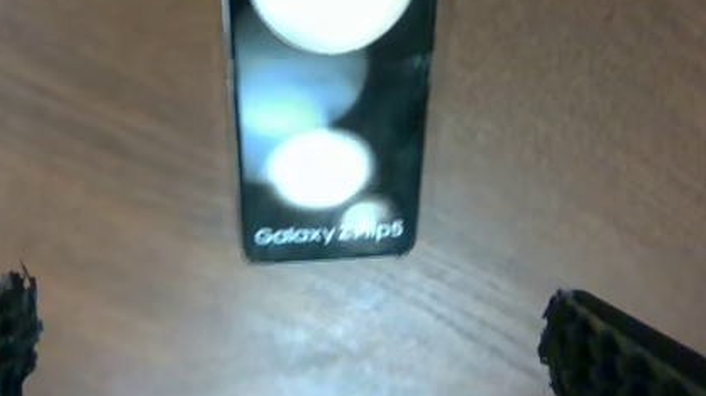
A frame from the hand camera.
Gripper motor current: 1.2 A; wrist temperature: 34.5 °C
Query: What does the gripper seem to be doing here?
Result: It seems to be open and lined up to pick up the shiny black item marked Galaxy Z Flip5.
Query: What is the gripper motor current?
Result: The gripper motor current is 1.2 A.
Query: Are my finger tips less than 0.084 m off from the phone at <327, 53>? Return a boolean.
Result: false
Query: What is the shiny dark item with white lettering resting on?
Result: It is resting on a brown surface that looks like wood.
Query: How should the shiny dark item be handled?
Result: Hold it gently by its side edges, because its glossy face could get scratched or slip.
